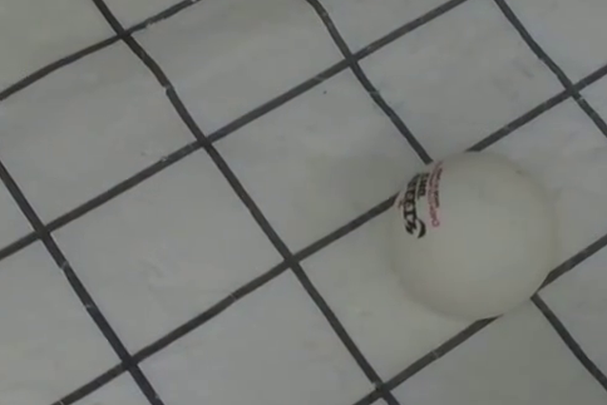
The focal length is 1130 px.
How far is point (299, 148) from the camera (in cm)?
29.8
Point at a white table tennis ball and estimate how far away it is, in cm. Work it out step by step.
Location: (469, 221)
Edge pixels: (390, 249), (555, 223)
Size in pixels = √((555 - 390)² + (249 - 223)²) = 167 px
Real size ≈ 3.8 cm
Distance = focal length · real size / size in pixels = 1130 · 3.8 / 167 = 25.7 cm
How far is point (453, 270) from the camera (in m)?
0.258
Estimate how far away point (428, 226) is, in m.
0.258
